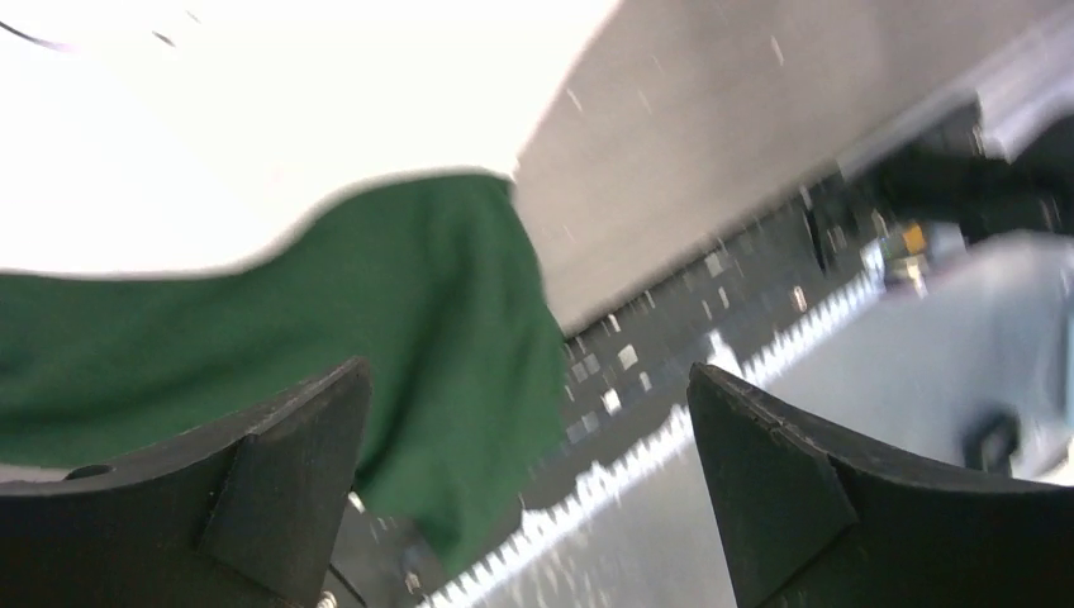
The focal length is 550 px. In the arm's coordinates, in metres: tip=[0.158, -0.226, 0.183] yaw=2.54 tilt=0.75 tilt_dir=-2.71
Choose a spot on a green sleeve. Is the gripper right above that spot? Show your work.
Green sleeve: at (380, 291)
Where the gripper would land: (400, 273)
Offset right in the picture ~ -0.010 m
Offset up in the picture ~ -0.010 m
Picture right, in the arm's axes = (cos(yaw), sin(yaw)) = (cos(2.54), sin(2.54)) = (-0.824, 0.566)
Picture up, in the arm's axes = (-sin(yaw), cos(yaw)) = (-0.566, -0.824)
Move = offset right * picture right + offset up * picture up = -0.010 * (-0.824, 0.566) + (-0.010) * (-0.566, -0.824) = (0.014, 0.003) m
Target = tip + move = (0.158, -0.226) + (0.014, 0.003) = (0.172, -0.223) m
Distance to move = sqrt(0.014**2 + 0.003**2) = 0.014 m
Lined up (within 0.02 m)? 0.014 < 0.02, so yes
